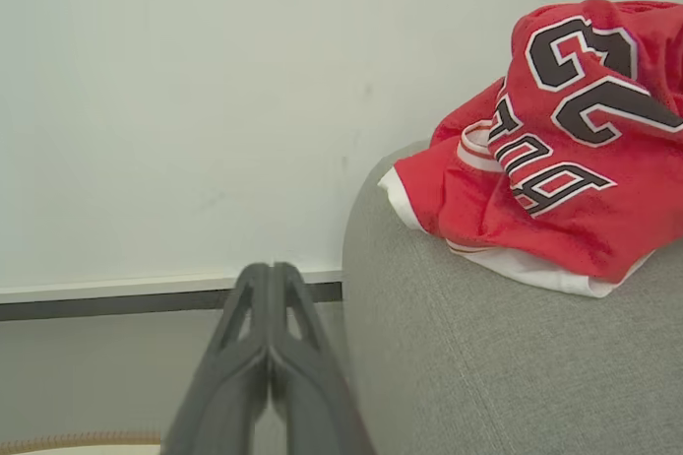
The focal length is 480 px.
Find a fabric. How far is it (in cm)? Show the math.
Position in the image: (607, 155)
Edges: (514, 30), (643, 259)
Size in the image = √((643 - 514)² + (259 - 30)²) = 263 px
Physical size ≈ 16.0 cm
Depth = focal length · physical size / size in the image = 480 · 16.0 / 263 = 29.2 cm
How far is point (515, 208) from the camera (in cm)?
31.2
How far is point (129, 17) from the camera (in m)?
0.568
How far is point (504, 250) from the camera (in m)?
0.309
